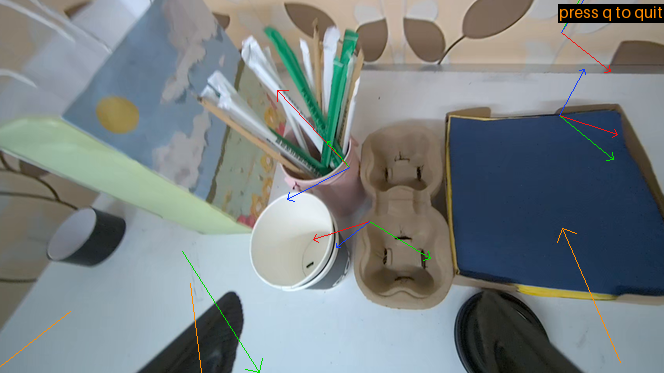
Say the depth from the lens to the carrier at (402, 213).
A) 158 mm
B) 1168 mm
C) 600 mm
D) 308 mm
D

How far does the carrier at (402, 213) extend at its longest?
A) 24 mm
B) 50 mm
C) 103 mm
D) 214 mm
D

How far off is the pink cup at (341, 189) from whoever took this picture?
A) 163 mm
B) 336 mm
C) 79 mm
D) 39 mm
B

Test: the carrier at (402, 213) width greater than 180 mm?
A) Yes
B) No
B

